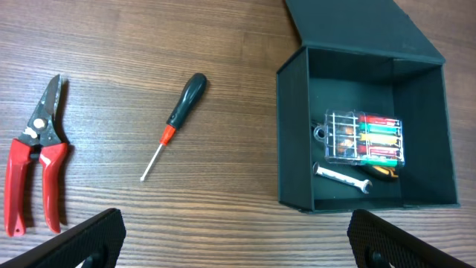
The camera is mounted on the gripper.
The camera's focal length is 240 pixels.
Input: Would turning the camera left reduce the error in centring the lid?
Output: No.
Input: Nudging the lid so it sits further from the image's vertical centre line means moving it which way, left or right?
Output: Right.
